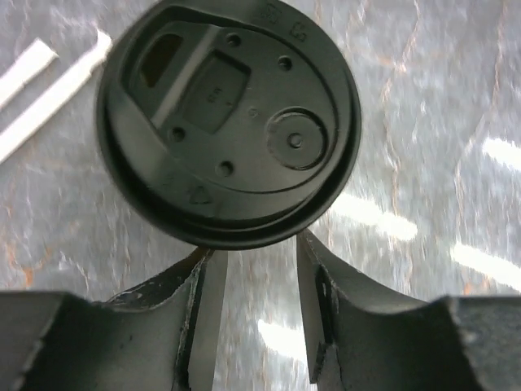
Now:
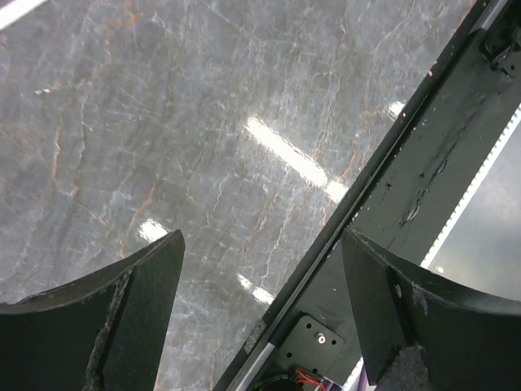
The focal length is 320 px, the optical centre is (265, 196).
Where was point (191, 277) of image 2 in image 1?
out of view
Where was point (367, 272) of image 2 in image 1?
on the gripper
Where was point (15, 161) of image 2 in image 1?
out of view
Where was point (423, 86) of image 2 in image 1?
out of view
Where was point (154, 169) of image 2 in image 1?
out of view
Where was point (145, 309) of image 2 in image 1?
on the gripper
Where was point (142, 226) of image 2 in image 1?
out of view
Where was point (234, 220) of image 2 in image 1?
out of view
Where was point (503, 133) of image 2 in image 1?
out of view
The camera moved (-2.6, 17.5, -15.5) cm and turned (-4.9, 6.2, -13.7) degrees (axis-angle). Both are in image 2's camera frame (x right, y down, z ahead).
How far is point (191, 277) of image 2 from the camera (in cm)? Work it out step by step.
In image 1: out of view, so can't triangulate
Estimated depth ≈ 34.6 cm
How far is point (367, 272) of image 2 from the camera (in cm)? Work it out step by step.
In image 1: it moves with the camera, so can't triangulate
Estimated depth ≈ 11.0 cm
